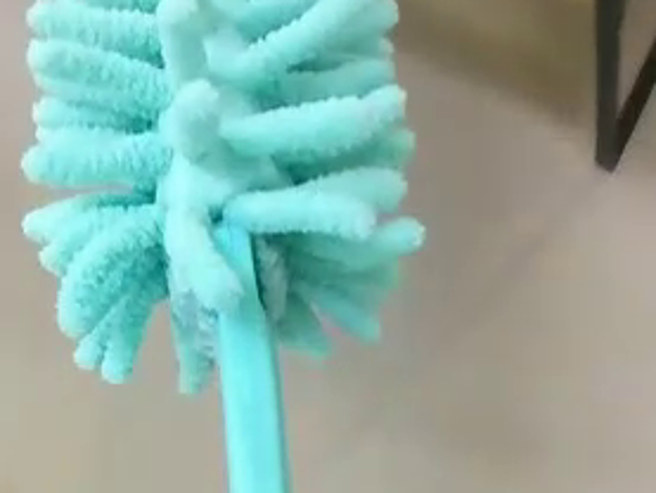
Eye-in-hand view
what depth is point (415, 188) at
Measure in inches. 19.1 inches.
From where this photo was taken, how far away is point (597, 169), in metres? 0.455 metres.
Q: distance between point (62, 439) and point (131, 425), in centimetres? 5.0 centimetres.
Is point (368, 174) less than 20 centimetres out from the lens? Yes.
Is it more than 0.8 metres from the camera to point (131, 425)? No.
